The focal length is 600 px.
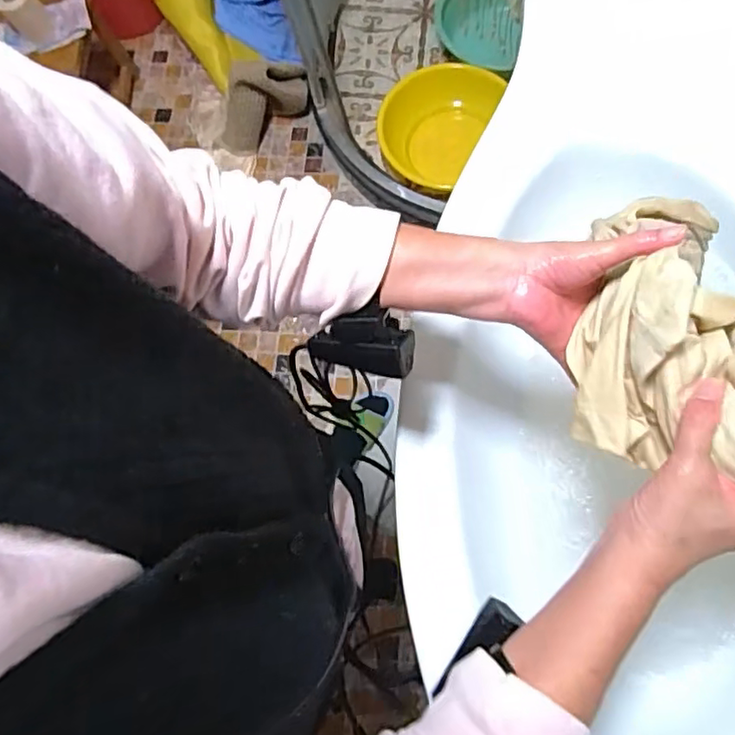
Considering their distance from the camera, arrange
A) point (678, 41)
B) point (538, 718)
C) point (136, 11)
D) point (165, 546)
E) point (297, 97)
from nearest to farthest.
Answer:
point (165, 546), point (538, 718), point (678, 41), point (297, 97), point (136, 11)

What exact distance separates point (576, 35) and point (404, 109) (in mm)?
1025

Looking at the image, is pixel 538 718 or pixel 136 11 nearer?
pixel 538 718

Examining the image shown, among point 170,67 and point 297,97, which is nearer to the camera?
point 297,97

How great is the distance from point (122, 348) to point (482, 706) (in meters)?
0.25

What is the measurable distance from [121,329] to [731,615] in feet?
1.95

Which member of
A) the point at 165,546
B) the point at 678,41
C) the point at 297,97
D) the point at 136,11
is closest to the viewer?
the point at 165,546

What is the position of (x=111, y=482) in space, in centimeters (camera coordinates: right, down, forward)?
(-9.2, 4.1, 24.1)

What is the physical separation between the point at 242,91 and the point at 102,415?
1.59 metres

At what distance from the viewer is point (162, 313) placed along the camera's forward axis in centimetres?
30.1

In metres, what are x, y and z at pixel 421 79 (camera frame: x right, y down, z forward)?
(0.156, -0.811, 1.625)

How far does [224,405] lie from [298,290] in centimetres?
9.1

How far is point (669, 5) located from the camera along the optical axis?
2.114 feet

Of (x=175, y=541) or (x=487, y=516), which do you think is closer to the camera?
(x=175, y=541)

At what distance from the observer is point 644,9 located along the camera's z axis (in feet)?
2.15

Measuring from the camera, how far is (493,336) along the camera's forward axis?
605mm

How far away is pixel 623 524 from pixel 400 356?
0.17 meters

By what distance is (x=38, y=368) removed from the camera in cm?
22.4

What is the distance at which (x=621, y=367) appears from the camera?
362 millimetres

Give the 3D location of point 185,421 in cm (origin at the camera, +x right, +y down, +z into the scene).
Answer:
(-8.1, 2.3, 29.4)

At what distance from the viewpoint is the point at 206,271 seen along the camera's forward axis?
0.38m

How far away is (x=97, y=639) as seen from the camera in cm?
22.1

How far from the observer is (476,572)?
0.54 m
